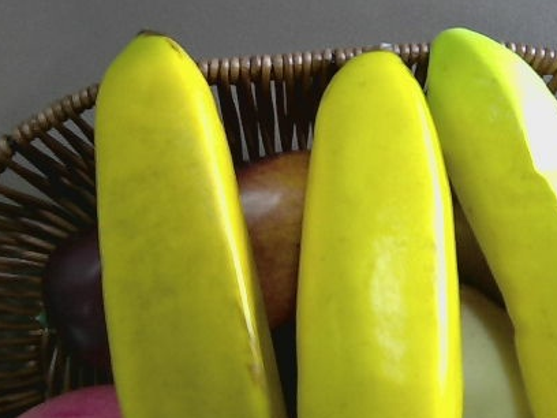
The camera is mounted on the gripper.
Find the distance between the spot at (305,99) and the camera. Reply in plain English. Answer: The range from the camera to the spot at (305,99) is 0.214 m.
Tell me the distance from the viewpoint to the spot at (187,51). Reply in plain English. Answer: The camera is separated from the spot at (187,51) by 0.246 m.
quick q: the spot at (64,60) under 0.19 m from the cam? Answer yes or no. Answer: no
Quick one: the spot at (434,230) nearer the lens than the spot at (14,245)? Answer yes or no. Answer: yes
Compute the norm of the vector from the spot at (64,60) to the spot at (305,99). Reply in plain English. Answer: Taking depth into account, the spot at (64,60) and the spot at (305,99) are 0.100 m apart.
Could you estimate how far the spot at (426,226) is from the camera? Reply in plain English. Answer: The spot at (426,226) lies at roughly 0.156 m from the camera.
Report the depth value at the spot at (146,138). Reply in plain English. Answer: The camera sees the spot at (146,138) at a depth of 0.165 m.
